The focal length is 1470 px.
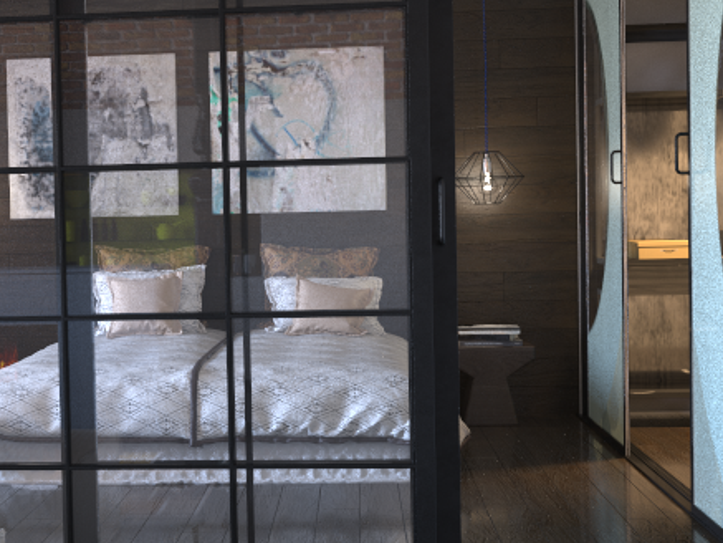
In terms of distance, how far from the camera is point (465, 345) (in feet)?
24.6

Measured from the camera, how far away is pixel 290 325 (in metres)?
3.63

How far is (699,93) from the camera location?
5.03m

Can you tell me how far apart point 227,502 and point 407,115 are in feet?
3.46

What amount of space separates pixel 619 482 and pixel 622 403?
28.7 inches

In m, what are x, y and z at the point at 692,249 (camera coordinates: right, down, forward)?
(1.12, -0.08, 5.16)

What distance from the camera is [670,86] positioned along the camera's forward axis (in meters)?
7.83

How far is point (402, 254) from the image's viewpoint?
143 inches

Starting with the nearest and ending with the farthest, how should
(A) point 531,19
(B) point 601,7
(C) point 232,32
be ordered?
(C) point 232,32 < (B) point 601,7 < (A) point 531,19

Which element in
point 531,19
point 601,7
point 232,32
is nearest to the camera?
point 232,32

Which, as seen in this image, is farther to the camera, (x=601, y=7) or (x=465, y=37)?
(x=465, y=37)

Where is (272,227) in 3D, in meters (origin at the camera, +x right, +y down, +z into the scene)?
(-0.22, -0.11, 3.62)

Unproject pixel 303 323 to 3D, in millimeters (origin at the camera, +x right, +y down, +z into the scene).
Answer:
(-144, 129, 3632)

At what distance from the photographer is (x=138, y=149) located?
142 inches

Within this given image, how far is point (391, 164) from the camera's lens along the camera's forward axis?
3.62 metres

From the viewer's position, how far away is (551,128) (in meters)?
7.83

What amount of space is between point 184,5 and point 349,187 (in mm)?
607

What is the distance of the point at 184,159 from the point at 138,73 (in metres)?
0.24

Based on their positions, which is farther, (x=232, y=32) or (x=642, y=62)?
(x=642, y=62)

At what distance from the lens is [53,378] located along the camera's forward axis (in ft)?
11.9

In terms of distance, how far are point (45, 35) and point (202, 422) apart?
3.42 ft

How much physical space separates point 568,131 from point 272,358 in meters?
4.49
